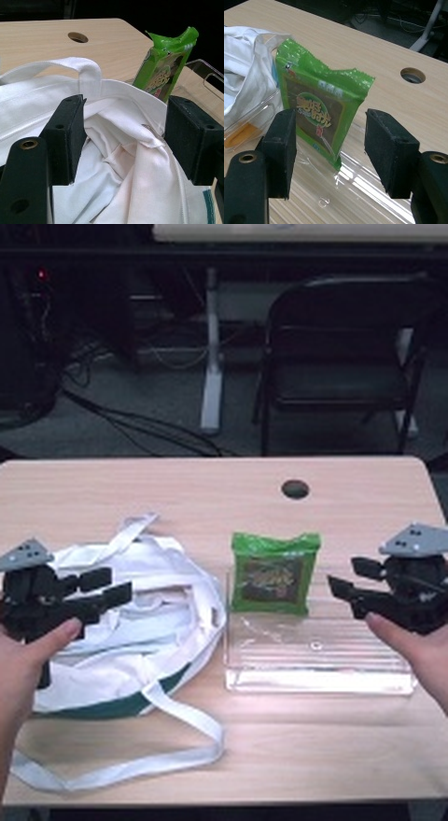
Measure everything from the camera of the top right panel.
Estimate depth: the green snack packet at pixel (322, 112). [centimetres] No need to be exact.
approximately 23 centimetres

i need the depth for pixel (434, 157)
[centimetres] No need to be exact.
approximately 7 centimetres

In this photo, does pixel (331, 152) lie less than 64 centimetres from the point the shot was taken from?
yes

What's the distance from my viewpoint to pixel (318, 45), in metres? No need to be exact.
approximately 0.48 metres

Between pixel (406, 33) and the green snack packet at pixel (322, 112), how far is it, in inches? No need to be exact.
approximately 67 inches

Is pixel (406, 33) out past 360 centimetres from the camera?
no

